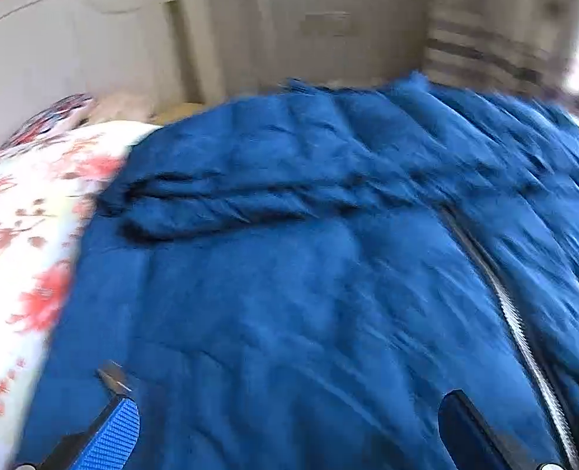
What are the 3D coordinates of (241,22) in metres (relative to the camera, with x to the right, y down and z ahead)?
(-0.146, -0.679, 1.003)

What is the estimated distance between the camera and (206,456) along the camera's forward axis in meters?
0.116

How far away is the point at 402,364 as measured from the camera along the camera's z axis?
137 millimetres

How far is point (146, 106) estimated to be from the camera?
39.71 inches

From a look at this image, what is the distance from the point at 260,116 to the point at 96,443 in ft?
0.902

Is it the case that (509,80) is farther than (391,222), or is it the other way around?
(509,80)

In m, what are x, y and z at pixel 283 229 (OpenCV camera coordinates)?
(-0.003, -0.004, 0.221)

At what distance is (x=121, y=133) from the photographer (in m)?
0.462

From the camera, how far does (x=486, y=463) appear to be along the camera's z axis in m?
0.068

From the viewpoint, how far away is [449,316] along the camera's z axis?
6.08 inches

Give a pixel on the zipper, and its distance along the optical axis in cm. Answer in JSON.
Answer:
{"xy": [516, 320], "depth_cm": 14.7}

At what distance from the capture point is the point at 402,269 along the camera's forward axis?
0.599 feet

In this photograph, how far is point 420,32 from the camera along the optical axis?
3.462 ft

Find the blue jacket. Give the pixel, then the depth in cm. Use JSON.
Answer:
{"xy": [316, 320], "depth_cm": 15.9}

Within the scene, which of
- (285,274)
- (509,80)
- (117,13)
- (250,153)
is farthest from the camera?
(117,13)

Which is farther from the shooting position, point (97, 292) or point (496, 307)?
point (97, 292)

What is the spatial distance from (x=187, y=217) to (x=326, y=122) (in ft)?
0.442

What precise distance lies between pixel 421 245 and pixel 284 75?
3.518 feet

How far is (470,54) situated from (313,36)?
0.496m
